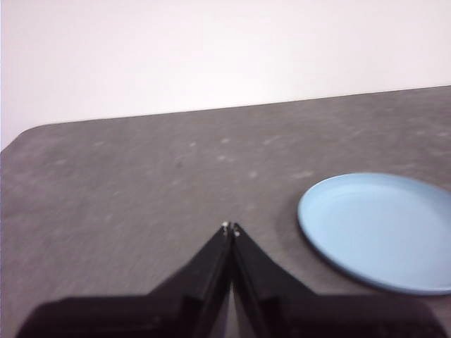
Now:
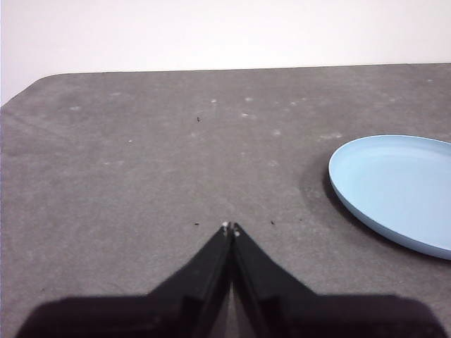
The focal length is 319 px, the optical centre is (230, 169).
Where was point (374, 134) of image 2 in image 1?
[340, 169]
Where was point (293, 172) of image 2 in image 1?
[269, 214]
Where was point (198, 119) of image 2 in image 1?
[179, 165]
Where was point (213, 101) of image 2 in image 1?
[192, 144]
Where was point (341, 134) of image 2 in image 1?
[311, 172]
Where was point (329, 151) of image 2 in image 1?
[301, 191]
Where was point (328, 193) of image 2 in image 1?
[301, 235]
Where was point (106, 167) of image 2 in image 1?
[95, 223]
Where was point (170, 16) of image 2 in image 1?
[147, 66]
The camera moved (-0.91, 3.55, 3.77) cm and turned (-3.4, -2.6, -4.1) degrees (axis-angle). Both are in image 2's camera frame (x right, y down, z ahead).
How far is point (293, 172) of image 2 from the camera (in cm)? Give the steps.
Match in image 1: (269, 214)
Lens distortion: small
With the camera's turn undone = (269, 214) rotated by (3.4, 2.6, 4.1) degrees = (281, 198)
Shift in y = 198 − 172 = 26 px
Pixels from centre = 198 − 169 = 29 px
Depth = (focal length × move down − pixels from centre × move ahead) / shift = (319 × 3.55 − 29 × 3.77) / 26 = (1132.45 − 109.33) / 26 = 1023.12 / 26 = 39.4 cm
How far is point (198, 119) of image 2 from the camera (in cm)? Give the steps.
Match in image 1: (179, 165)
Lens distortion: small
With the camera's turn undone = (179, 165) rotated by (3.4, 2.6, 4.1) degrees = (195, 143)
Shift in y = 143 − 119 = 24 px
Pixels from centre = 143 − 169 = -26 px
Depth = (focal length × move down − pixels from centre × move ahead) / shift = (319 × 3.55 − (-26) × 3.77) / 24 = (1132.45 − (-98.02)) / 24 = 1230.47 / 24 = 51.3 cm
